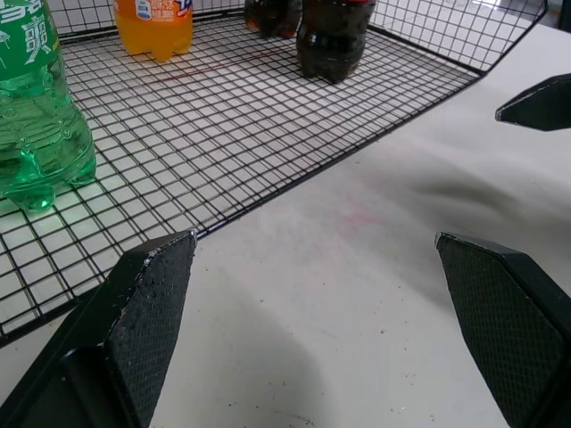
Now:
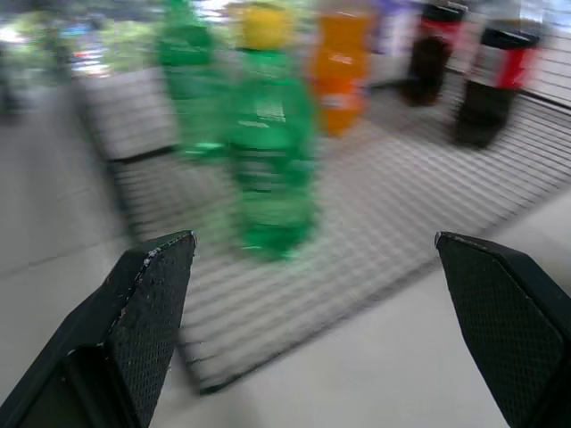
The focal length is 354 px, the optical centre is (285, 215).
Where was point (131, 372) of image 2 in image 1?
on the gripper
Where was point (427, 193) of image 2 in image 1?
[266, 127]
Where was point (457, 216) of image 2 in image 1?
[297, 150]
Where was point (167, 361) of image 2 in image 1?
on the gripper
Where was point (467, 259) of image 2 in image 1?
on the gripper
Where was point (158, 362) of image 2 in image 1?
on the gripper
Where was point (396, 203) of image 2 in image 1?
[226, 138]
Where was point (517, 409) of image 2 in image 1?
on the gripper
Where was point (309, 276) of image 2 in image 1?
[87, 234]
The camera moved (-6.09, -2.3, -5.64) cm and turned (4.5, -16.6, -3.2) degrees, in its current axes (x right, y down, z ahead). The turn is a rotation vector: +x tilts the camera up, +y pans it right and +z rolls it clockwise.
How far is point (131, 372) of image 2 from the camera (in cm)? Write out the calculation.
Same point in image 1: it moves with the camera, so can't triangulate
Depth: about 6.2 cm
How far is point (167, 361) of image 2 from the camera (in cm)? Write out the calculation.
Same point in image 1: it moves with the camera, so can't triangulate
Depth: about 7.7 cm
